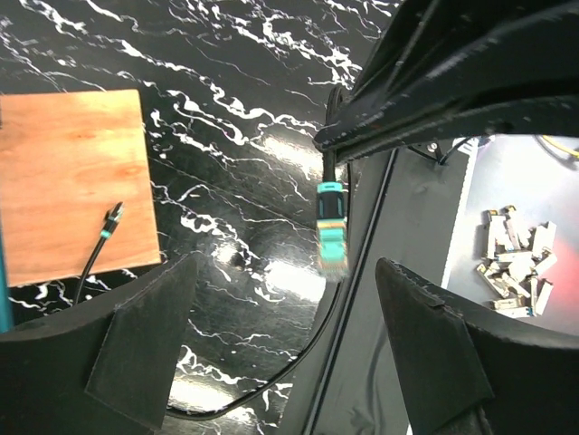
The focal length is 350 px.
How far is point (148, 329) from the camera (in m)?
0.10
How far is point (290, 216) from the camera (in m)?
0.47
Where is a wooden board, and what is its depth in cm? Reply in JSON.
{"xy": [73, 153], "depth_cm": 41.1}
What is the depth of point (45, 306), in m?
0.38
